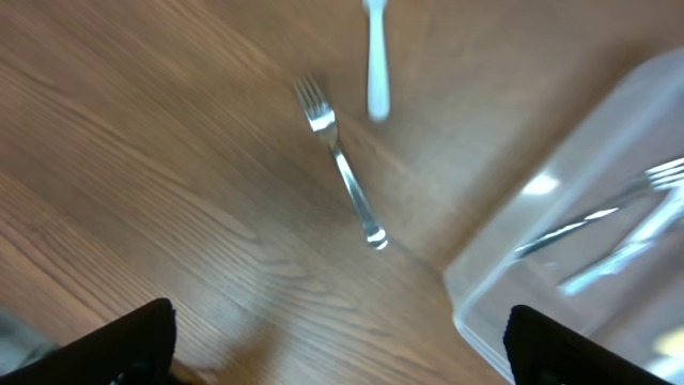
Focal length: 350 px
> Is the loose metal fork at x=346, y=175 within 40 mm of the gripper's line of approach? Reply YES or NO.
NO.
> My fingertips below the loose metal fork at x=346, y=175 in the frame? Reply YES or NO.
YES.
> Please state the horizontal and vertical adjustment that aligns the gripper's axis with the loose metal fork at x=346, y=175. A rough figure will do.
Right by 3 mm, down by 72 mm.
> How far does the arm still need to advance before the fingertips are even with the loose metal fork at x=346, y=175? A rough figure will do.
267 mm.
